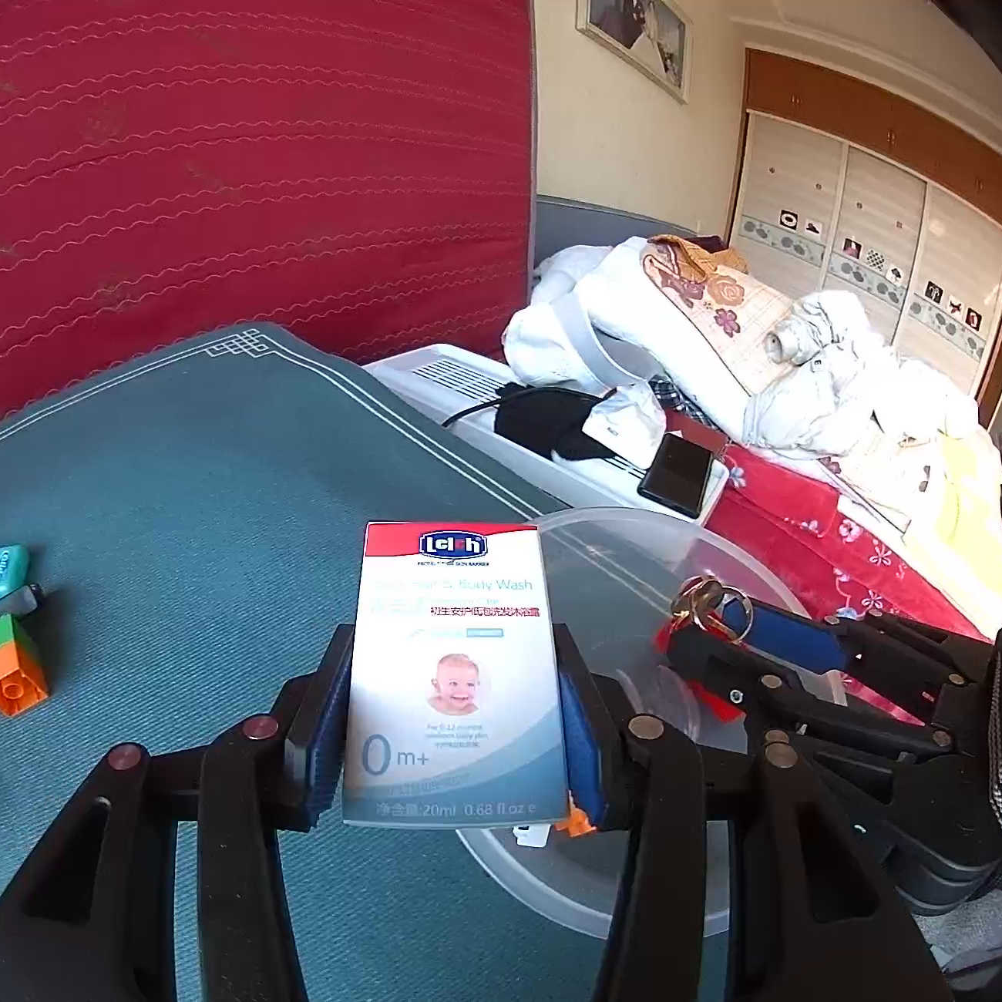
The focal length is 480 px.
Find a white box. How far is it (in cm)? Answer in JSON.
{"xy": [455, 670], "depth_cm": 9.7}
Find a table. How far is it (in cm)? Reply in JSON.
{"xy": [209, 493], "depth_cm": 29.3}
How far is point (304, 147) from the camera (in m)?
0.521
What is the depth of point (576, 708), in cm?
8.5
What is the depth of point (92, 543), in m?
0.246
